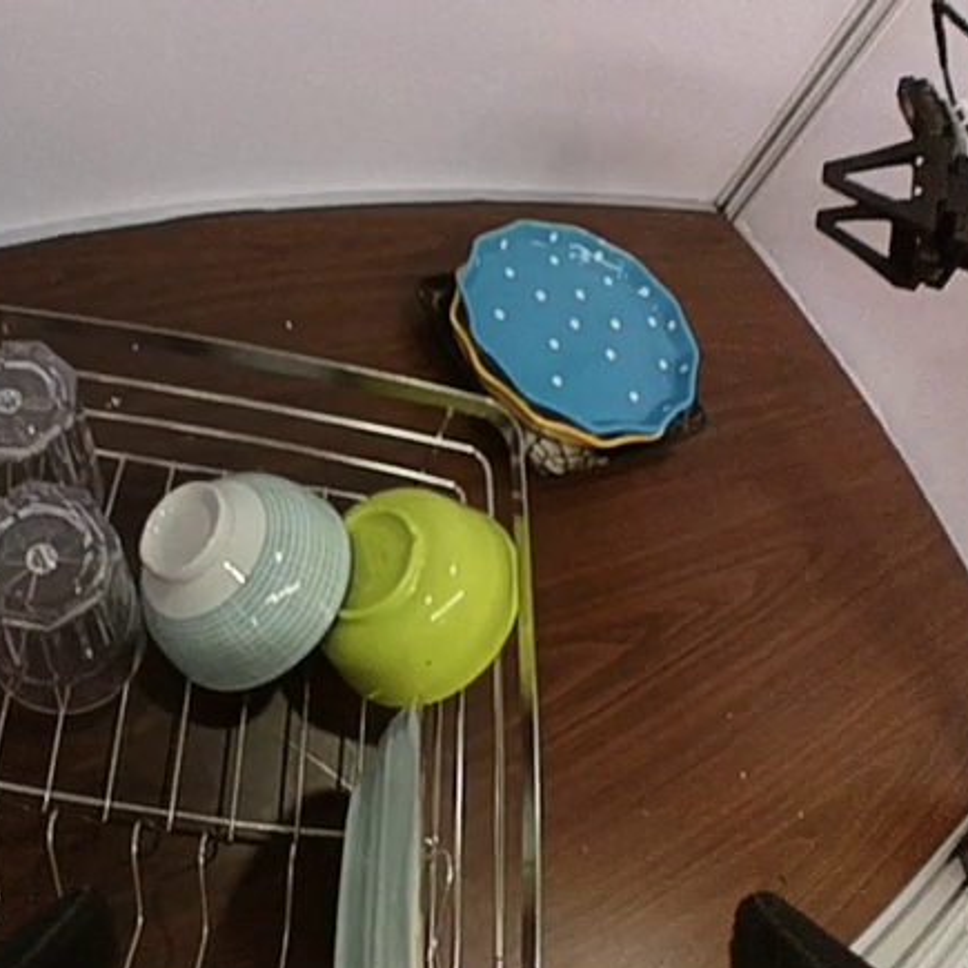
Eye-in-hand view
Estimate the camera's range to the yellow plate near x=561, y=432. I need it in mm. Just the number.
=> 486
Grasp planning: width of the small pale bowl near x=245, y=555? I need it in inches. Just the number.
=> 3.7
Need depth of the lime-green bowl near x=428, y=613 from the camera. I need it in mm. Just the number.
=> 330
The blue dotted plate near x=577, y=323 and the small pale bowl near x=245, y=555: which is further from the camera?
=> blue dotted plate
